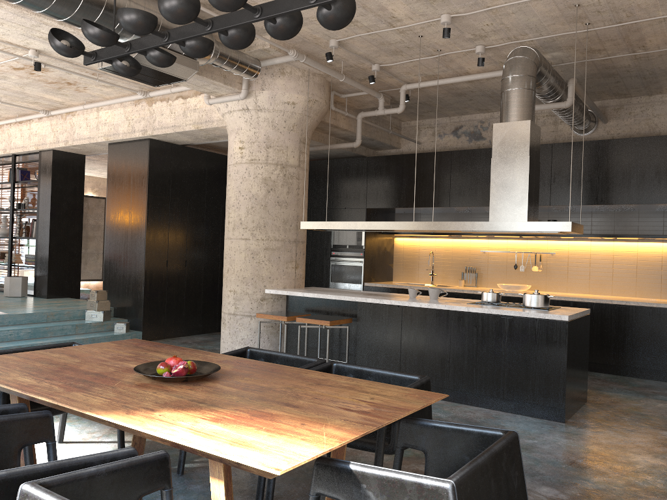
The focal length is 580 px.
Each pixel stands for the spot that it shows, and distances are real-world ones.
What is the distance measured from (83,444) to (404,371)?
3.12 metres

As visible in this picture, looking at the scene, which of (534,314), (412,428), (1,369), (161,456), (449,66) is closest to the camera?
(161,456)

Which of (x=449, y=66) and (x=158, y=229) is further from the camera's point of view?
(x=158, y=229)

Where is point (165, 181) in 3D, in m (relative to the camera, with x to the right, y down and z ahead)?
(-2.56, -1.04, 8.81)

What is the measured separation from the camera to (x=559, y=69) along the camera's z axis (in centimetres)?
716

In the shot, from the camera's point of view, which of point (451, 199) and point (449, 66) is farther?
point (451, 199)

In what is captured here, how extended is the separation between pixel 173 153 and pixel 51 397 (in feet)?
22.6

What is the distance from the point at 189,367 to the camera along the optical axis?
2982mm

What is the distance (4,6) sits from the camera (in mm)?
4664

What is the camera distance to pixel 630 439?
4.68 metres

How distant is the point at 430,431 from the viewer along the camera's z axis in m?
2.51

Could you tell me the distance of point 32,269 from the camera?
11327 mm

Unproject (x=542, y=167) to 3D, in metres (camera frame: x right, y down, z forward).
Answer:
(2.87, -1.13, 7.91)

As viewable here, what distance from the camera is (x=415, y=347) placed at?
589 centimetres

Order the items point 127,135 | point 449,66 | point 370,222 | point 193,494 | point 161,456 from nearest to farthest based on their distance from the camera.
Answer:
point 161,456 → point 193,494 → point 370,222 → point 449,66 → point 127,135

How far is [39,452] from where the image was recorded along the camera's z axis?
3921mm

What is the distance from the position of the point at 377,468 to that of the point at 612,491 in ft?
8.01

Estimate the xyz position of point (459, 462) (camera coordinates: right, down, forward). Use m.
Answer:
(0.53, 0.90, 2.44)

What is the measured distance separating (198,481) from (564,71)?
251 inches

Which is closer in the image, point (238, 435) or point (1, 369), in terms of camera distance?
point (238, 435)

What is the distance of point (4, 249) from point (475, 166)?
31.6ft

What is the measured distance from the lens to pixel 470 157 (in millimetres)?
8486

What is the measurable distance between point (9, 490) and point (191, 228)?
25.3ft
